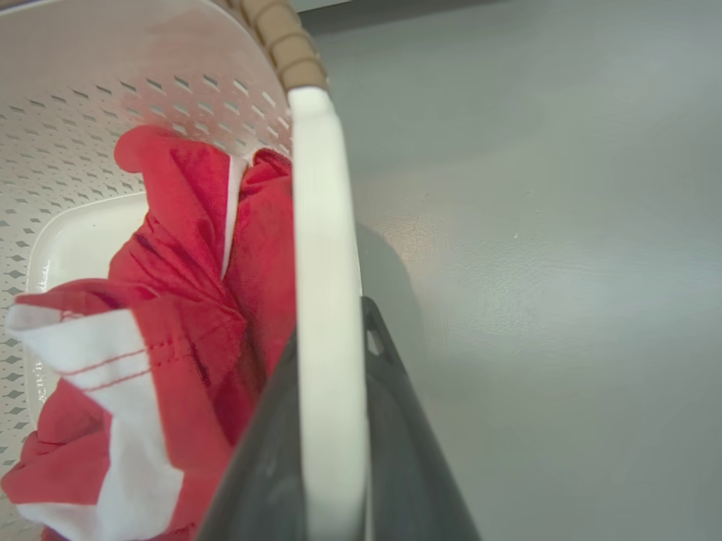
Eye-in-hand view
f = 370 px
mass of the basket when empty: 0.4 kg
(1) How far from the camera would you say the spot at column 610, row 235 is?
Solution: 0.189 metres
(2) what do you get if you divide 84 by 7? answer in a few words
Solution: it's 12
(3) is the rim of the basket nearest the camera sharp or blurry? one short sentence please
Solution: it looks blurry.
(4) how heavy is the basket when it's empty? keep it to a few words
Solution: 0.4 kg
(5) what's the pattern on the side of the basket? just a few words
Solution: rows of small diamond-shaped holes
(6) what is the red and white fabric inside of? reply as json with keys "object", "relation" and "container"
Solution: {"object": "red and white fabric", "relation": "in", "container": "white basket"}
